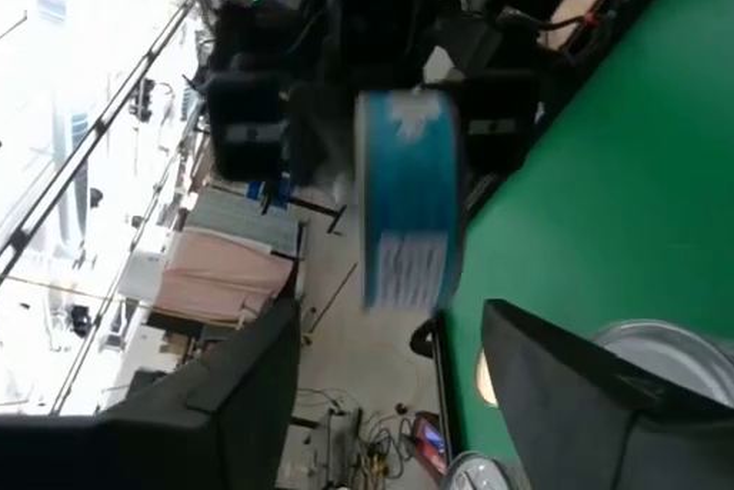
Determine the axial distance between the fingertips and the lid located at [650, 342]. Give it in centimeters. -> 4.3 cm
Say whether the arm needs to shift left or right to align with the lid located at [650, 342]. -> Right
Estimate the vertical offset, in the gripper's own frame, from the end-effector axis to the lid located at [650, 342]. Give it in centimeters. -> Down 3.5 cm
